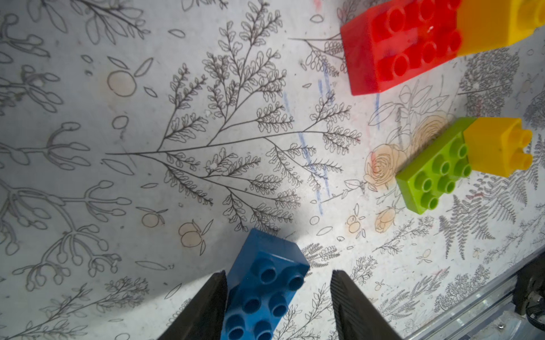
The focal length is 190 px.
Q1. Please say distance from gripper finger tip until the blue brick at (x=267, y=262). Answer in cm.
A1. 1.4 cm

